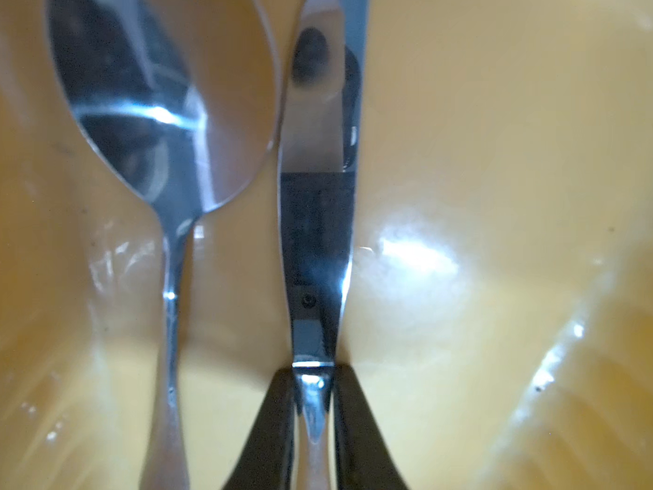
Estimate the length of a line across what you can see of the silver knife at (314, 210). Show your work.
True size ≈ 1.6 cm
Edges: (279, 208), (353, 213)
Apparent size = √((353 - 279)² + (213 - 208)²) = 74 px
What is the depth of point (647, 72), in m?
0.061
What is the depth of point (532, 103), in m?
0.062
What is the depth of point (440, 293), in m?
0.082
